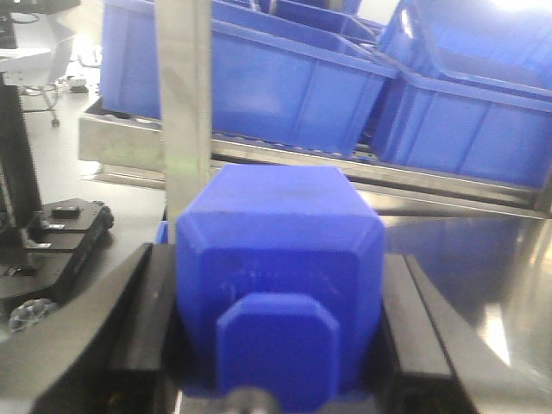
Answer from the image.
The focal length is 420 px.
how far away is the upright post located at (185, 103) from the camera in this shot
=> ~56.2cm
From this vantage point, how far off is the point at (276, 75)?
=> ~67.7cm
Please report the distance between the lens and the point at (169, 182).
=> ~60.5cm
